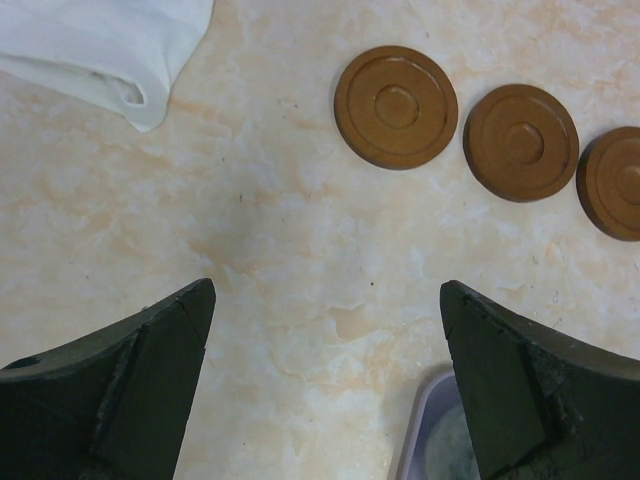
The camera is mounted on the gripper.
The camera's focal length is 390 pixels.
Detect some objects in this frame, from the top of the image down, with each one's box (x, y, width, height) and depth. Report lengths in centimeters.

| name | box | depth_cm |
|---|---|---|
| white cloth | [0, 0, 214, 131] | 28.4 |
| brown round coaster | [334, 46, 124, 123] | 33.9 |
| brown round coaster | [463, 85, 116, 117] | 35.4 |
| brown round coaster | [577, 127, 63, 114] | 35.9 |
| gray plastic container | [396, 369, 65, 111] | 31.1 |

